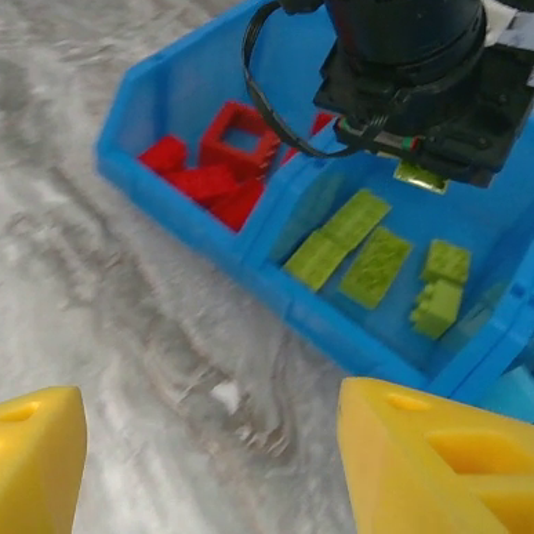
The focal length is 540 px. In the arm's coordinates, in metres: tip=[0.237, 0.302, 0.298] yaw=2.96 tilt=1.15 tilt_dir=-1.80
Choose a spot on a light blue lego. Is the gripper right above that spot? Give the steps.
Light blue lego: pixel (513, 396)
Going straight down, the gripper lands: below the image
Error right in the image ≈ 0.217 m
Error up in the image ≈ 0.091 m
Image right, in the arm's axes = (cos(yaw), sin(yaw)) = (cos(2.96), sin(2.96)) = (-0.984, 0.181)
Image up, in the arm's axes = (-sin(yaw), cos(yaw)) = (-0.181, -0.984)
Move = error right · image right + error up · image up = 0.217 · (-0.984, 0.181) + 0.091 · (-0.181, -0.984) = (-0.230, -0.050) m
New position = tip + move = (0.237, 0.302) + (-0.230, -0.050) = (0.007, 0.252) m
Length of the move = √((-0.230)² + (-0.050)²) = 0.235 m
Lined up (within 0.02 m)? 0.235 ≥ 0.02, so no
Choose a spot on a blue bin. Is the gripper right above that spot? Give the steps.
Blue bin: pixel (182, 100)
Going straight down, the gripper lands: below the image
Error right in the image ≈ 0.001 m
Error up in the image ≈ 0.336 m
Image right, in the arm's axes = (cos(yaw), sin(yaw)) = (cos(2.96), sin(2.96)) = (-0.984, 0.181)
Image up, in the arm's axes = (-sin(yaw), cos(yaw)) = (-0.181, -0.984)
Move = error right · image right + error up · image up = 0.001 · (-0.984, 0.181) + 0.336 · (-0.181, -0.984) = (-0.062, -0.330) m
New position = tip + move = (0.237, 0.302) + (-0.062, -0.330) = (0.175, -0.028) m
Length of the move = √((-0.062)² + (-0.330)²) = 0.336 m
Lined up (within 0.02 m)? 0.336 ≥ 0.02, so no
